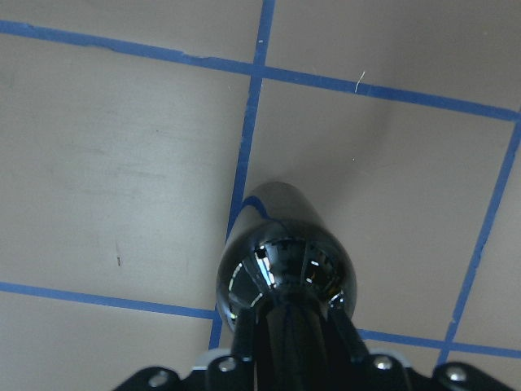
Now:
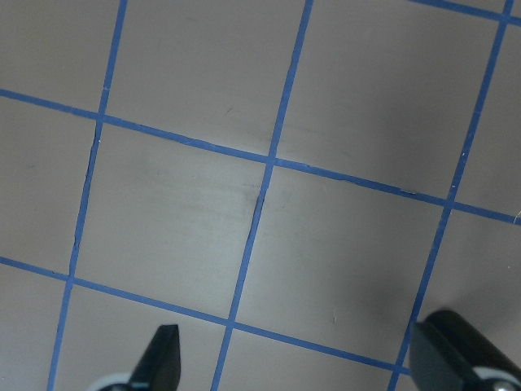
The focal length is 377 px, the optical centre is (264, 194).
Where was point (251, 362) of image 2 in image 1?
[17, 329]
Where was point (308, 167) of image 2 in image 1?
[33, 28]
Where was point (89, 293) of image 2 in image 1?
out of view
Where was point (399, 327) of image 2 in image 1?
[212, 260]
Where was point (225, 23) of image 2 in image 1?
out of view
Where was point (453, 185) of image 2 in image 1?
[259, 39]
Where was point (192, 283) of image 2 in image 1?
out of view
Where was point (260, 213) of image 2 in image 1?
out of view
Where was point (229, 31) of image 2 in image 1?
out of view
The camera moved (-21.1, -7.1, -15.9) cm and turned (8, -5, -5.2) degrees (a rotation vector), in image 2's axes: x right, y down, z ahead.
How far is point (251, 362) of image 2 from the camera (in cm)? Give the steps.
In image 1: (17, 329)
Lens distortion: small
Without the rotation = (17, 329) rotated by (-8, 5, 5.2) degrees = (36, 360)
Parallax in x = 36 - 251 = -215 px
Pixels from centre = 36 - 264 = -228 px
Depth = (focal length * move right - pixels from centre * move ahead) / parallax = (377 * (-21.1) - (-228) * (-15.9)) / (-215) = (-7954.7 - 3625.2) / (-215) = -11579.9 / (-215) = 53.9 cm
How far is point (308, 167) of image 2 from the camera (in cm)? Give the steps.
In image 1: (33, 28)
Lens distortion: small
Without the rotation = (33, 28) rotated by (-8, 5, 5.2) degrees = (98, 77)
Parallax in x = 98 - 308 = -210 px
Pixels from centre = 98 - 264 = -166 px
Depth = (focal length * move right - pixels from centre * move ahead) / parallax = (377 * (-21.1) - (-166) * (-15.9)) / (-210) = (-7954.7 - 2639.4) / (-210) = -10594.1 / (-210) = 50.4 cm
